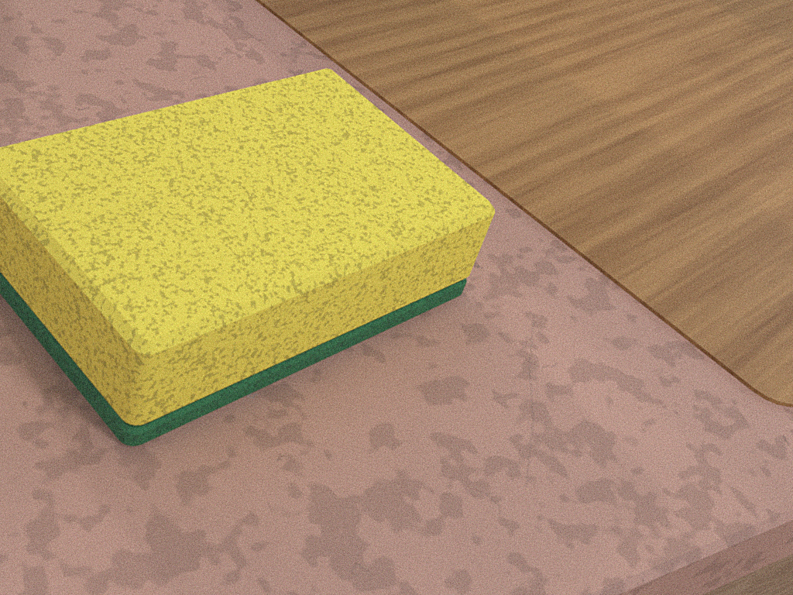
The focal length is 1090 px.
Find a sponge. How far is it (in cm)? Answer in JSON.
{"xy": [226, 244], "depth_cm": 24.2}
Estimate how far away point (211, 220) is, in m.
0.25
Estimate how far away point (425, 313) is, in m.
0.29
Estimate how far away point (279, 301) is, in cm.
23.5
